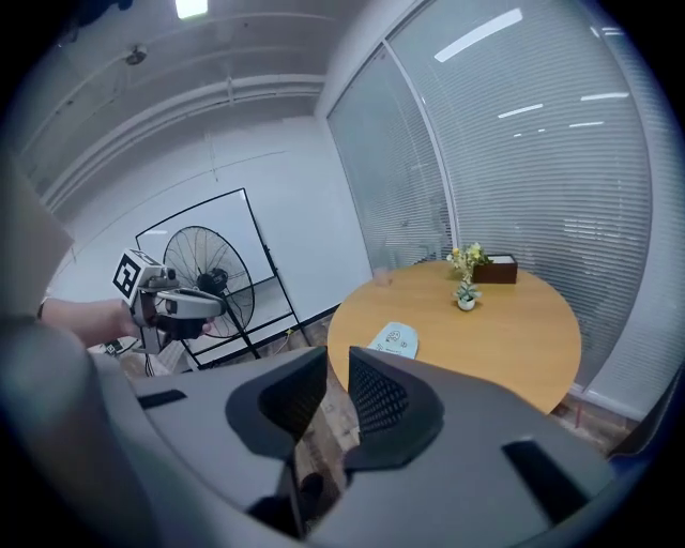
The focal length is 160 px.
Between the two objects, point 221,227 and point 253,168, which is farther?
point 253,168

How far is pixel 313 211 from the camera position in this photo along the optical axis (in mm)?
1925

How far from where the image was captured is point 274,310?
6.249 feet

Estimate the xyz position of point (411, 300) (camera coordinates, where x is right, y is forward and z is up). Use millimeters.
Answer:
(330, 709, -138)

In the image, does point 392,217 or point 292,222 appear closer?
point 392,217

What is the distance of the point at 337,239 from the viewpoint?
2102 mm

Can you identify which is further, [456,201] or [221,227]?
[221,227]

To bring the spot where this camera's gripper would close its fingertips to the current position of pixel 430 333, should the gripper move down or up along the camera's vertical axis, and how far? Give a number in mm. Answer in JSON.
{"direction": "down", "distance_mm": 161}

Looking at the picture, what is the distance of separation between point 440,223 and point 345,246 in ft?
4.263

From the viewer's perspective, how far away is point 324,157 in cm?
186.7

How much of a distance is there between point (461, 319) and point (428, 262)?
24.54 inches

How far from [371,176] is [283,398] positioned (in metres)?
1.731

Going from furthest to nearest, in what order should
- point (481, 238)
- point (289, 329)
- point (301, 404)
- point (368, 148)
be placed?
point (289, 329), point (368, 148), point (481, 238), point (301, 404)

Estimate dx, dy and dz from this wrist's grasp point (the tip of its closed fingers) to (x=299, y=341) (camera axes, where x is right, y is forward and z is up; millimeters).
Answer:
(-503, 1778, -835)

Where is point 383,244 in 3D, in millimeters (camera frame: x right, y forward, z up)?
(474, 1727, 283)

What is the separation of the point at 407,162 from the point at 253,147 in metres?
1.753

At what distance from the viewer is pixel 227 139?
1.388m

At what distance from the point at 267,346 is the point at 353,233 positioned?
1.870 m

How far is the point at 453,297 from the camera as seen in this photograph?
62.0cm

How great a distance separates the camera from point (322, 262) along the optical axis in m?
2.073

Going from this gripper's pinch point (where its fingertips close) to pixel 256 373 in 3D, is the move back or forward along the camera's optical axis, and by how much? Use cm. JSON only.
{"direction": "back", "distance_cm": 4.1}

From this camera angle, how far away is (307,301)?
2080 millimetres

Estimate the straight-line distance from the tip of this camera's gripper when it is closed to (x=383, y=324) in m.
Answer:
0.562

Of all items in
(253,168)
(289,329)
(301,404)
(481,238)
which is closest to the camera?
(301,404)

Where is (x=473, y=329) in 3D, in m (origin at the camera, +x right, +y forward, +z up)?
(0.439, 0.430, -0.194)

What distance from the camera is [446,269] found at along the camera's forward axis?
2.858 ft

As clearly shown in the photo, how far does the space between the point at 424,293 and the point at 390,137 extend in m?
1.231
